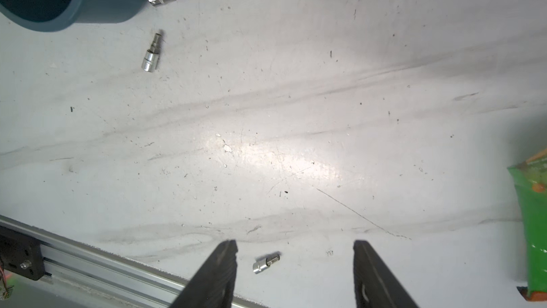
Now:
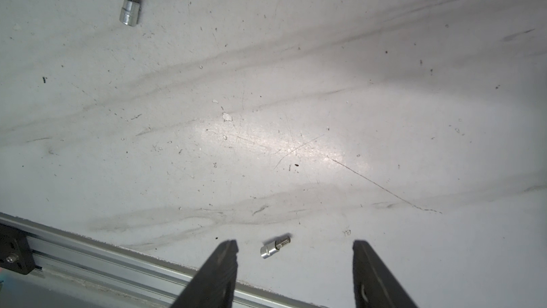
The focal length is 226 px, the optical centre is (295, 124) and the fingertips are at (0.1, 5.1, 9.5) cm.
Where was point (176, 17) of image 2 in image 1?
[189, 66]
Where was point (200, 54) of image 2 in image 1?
[207, 96]
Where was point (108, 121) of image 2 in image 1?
[124, 146]
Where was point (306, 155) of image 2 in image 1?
[295, 184]
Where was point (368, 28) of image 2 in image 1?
[345, 84]
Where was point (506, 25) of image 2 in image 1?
[456, 88]
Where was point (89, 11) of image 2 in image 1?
[116, 57]
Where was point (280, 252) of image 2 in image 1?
[271, 268]
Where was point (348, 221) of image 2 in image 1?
[330, 243]
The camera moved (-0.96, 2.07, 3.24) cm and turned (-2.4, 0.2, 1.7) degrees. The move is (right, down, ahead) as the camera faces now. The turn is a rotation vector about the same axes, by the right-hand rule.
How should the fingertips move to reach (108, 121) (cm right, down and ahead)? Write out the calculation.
In image 1: (124, 146)
Lens distortion: small, but non-square pixels can throw off triangulation
Depth ≈ 21.3 cm
Right of the camera = (x − centre x) × depth ÷ focal length = (108 − 295) × 21.3 ÷ 226 = -17.6 cm
Down from the camera = (y − centre y) × depth ÷ focal length = (121 − 124) × 21.3 ÷ 226 = -0.3 cm
Offset = (right, down, depth) − fingertips = (-17.6, -0.3, 21.3) − (0.1, 5.1, 9.5) = (-17.7, -5.4, 11.8) cm
Between the fingers? no
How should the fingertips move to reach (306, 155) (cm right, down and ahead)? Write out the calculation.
In image 1: (295, 184)
Lens distortion: small, but non-square pixels can throw off triangulation
Depth ≈ 19.1 cm
Right of the camera ≈ 1.0 cm
Down from the camera ≈ 2.4 cm
Offset = (right, down, depth) − fingertips = (1.0, 2.4, 19.1) − (0.1, 5.1, 9.5) = (0.9, -2.7, 9.6) cm
Between the fingers? no
